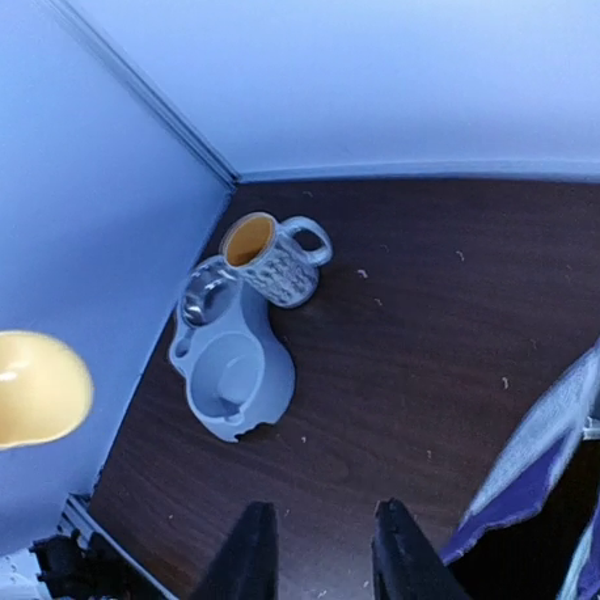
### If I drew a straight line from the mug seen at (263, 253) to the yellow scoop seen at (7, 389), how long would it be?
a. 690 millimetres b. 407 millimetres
b

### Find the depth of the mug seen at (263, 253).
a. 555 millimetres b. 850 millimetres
a

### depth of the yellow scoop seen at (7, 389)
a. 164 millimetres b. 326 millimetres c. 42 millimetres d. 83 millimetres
a

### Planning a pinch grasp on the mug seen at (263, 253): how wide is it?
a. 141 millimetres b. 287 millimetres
a

